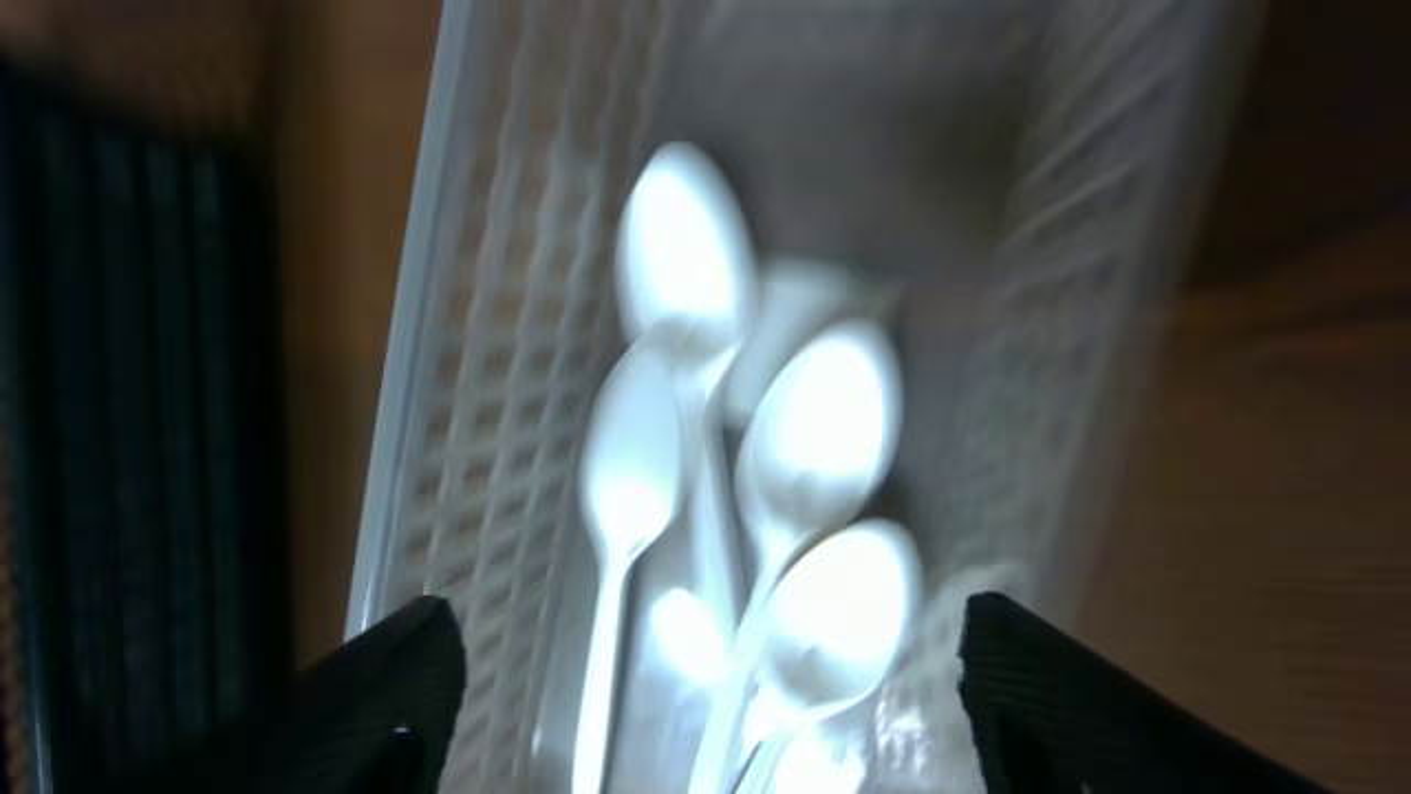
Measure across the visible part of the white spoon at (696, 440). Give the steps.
Real size ≈ 13.4 cm
Edges: (676, 143), (707, 603)
Size in pixels = √((707 − 676)² + (603 − 143)²) = 461 px
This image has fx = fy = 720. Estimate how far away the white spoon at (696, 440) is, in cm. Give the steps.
Depth = focal length × real size ÷ size in pixels = 720 × 13.4 ÷ 461 = 20.9 cm
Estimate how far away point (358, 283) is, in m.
0.25
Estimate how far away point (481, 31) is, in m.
0.23
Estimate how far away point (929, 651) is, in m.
0.20
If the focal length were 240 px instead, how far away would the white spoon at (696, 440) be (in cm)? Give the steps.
Depth = focal length × real size ÷ size in pixels = 240 × 13.4 ÷ 461 = 7.0 cm
